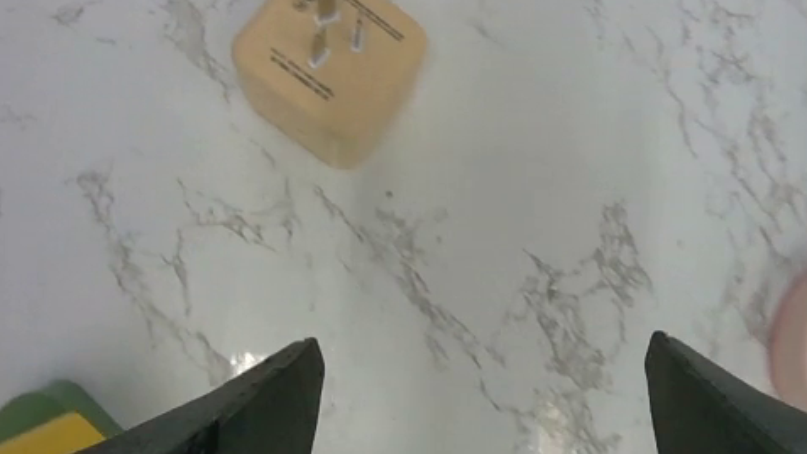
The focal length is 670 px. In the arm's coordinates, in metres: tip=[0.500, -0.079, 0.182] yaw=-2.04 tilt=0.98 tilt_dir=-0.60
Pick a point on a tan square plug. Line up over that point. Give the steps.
Tan square plug: at (329, 58)
Where the gripper would land: (422, 343)
Offset right in the image ≈ -0.041 m
Offset up in the image ≈ 0.107 m
Image right, in the arm's axes = (cos(yaw), sin(yaw)) = (cos(-2.04), sin(-2.04)) = (-0.452, -0.892)
Image up, in the arm's axes = (-sin(yaw), cos(yaw)) = (0.892, -0.452)
Move = offset right * image right + offset up * image up = -0.041 * (-0.452, -0.892) + 0.107 * (0.892, -0.452) = (0.114, -0.012) m
New position = tip + move = (0.500, -0.079) + (0.114, -0.012) = (0.614, -0.091) m
Length of the move = sqrt(0.114^2 + (-0.012)^2) = 0.115 m
Lined up before the move (within 0.02 m)? 0.115 >= 0.02, so no
